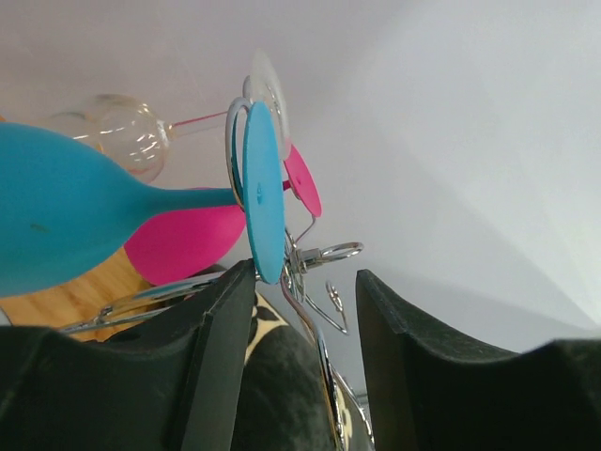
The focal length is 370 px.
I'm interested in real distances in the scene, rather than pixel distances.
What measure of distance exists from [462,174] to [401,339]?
543 millimetres

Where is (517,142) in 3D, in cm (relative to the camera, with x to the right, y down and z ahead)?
(31.0, -12.7, 53.3)

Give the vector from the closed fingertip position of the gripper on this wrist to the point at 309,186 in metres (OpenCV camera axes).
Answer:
(0.004, -0.058, 0.191)

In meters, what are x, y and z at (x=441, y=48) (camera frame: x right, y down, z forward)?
(0.162, -0.215, 0.434)

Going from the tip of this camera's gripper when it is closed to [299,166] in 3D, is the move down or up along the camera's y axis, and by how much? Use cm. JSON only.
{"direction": "up", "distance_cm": 7.5}

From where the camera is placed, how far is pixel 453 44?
43.2cm

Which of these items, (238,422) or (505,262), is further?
(505,262)

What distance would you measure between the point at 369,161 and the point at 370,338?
44.6 cm

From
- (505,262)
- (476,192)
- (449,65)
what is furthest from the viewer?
(505,262)

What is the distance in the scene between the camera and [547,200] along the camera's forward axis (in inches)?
24.21

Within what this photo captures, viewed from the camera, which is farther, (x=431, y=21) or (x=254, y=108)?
(x=431, y=21)

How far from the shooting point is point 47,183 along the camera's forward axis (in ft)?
0.437

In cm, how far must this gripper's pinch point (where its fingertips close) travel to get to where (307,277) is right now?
54.9

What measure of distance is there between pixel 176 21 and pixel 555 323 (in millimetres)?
1016

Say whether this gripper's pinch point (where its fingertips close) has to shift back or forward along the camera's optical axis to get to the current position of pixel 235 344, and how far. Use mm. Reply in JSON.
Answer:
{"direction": "back", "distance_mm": 38}

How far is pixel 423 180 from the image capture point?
0.564 metres

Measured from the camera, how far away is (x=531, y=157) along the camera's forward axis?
552mm

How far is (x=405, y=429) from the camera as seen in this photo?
0.074 m

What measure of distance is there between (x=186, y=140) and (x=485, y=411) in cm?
49.2

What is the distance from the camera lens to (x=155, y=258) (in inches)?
12.95

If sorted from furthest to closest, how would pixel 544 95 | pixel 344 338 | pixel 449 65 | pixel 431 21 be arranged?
pixel 344 338 → pixel 544 95 → pixel 449 65 → pixel 431 21

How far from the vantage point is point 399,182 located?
56.3cm

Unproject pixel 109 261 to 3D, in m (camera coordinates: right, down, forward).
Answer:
(-0.296, 0.049, 0.548)

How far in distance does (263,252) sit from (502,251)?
0.677 meters

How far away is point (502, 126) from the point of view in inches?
20.17

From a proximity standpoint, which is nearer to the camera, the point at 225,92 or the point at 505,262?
the point at 225,92

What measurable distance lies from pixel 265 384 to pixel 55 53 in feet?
1.568
